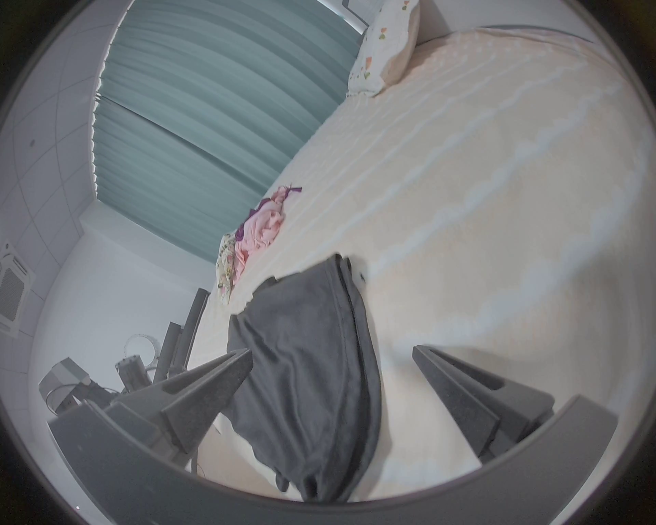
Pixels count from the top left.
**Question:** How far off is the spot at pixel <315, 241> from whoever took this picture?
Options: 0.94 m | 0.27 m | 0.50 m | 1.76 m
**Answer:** 0.27 m

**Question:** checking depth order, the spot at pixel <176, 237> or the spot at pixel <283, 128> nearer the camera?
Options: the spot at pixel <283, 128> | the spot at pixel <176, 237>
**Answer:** the spot at pixel <283, 128>

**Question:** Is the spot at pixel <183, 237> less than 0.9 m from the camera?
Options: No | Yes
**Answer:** No

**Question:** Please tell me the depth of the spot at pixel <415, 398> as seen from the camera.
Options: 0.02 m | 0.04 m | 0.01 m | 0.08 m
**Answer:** 0.08 m

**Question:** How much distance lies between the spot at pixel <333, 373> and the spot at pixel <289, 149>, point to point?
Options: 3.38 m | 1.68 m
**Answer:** 1.68 m

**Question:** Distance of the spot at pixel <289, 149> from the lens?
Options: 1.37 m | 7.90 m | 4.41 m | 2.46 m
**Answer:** 1.37 m

